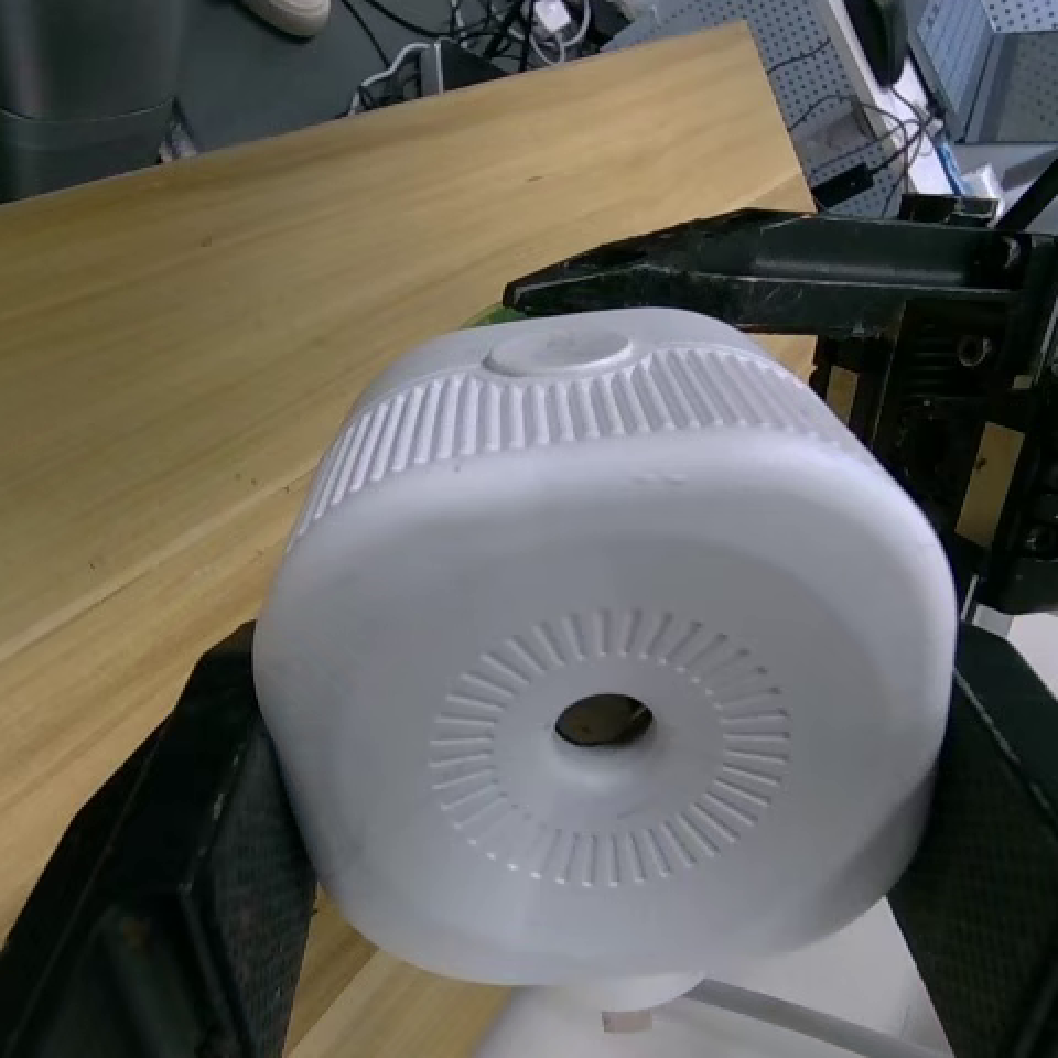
In this image, the depth of the white mosquito repellent heater near x=607, y=629 is roughly 7 centimeters.
Edge to edge, the white mosquito repellent heater near x=607, y=629 spans 5 centimeters.
